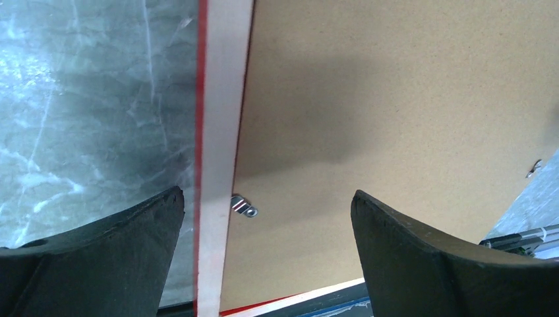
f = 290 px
the small metal clip at 241,206 from gripper fingertips - 3 centimeters
